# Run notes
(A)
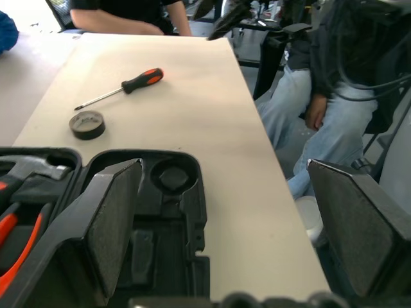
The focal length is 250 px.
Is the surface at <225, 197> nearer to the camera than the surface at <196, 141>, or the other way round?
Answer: The surface at <225, 197>.
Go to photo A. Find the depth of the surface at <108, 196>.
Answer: Approximately 71 millimetres.
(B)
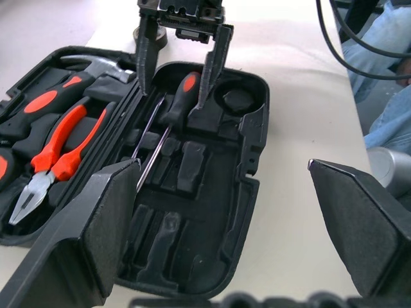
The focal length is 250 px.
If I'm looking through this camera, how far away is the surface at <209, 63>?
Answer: Approximately 237 millimetres.
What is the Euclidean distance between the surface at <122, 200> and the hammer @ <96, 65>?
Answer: Approximately 299 millimetres.
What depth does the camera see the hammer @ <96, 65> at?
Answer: Approximately 325 millimetres.
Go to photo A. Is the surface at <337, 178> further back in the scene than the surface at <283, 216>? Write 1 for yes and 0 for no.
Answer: 0
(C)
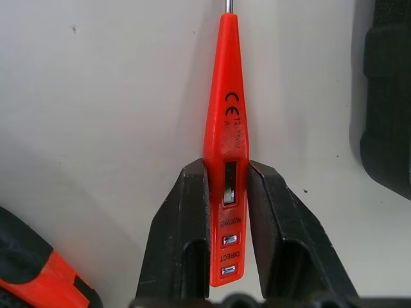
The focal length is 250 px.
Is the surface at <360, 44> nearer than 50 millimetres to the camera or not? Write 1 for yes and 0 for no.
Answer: 0
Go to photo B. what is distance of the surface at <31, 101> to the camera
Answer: Approximately 280 millimetres.
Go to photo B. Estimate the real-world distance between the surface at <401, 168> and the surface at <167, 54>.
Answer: Approximately 367 millimetres.
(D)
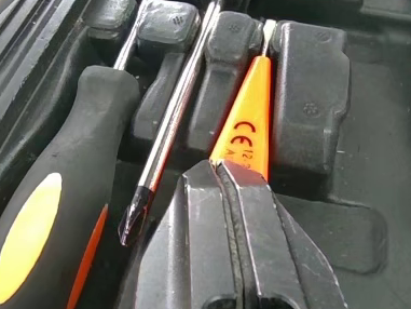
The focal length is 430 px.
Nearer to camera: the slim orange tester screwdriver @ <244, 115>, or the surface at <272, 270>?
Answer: The surface at <272, 270>.
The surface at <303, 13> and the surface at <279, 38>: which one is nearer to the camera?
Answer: The surface at <279, 38>.
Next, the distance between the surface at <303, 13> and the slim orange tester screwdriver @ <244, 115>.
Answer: Approximately 62 millimetres.
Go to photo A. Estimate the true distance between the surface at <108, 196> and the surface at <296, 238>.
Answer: Approximately 261 millimetres.
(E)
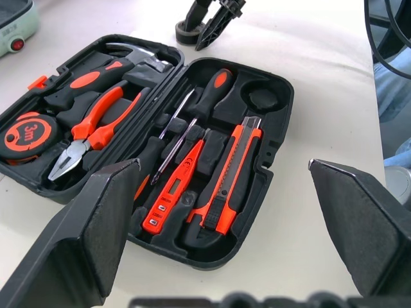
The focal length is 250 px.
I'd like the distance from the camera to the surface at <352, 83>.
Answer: Approximately 345 millimetres.
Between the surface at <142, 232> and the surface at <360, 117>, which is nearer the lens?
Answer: The surface at <142, 232>.
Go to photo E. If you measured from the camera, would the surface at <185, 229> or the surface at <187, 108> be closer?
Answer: The surface at <185, 229>.
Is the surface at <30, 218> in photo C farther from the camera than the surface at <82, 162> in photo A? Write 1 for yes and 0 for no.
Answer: 0
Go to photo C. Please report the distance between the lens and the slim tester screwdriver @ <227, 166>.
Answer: Approximately 93 millimetres.
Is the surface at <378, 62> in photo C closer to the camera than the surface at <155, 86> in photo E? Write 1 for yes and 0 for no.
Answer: 1
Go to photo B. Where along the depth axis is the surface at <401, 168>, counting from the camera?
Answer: Approximately 346 millimetres.
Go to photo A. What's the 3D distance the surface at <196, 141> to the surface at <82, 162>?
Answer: Approximately 158 millimetres.
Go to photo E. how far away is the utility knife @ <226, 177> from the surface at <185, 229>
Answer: Approximately 61 millimetres.
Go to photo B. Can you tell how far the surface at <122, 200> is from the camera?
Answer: Approximately 82 millimetres.
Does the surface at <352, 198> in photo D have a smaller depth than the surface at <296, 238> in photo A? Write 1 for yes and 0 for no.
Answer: 1
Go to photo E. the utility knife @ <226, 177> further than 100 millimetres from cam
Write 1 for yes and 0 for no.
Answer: 1
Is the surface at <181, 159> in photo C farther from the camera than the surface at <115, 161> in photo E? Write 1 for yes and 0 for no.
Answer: 0
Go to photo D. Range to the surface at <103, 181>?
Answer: Approximately 107 millimetres.
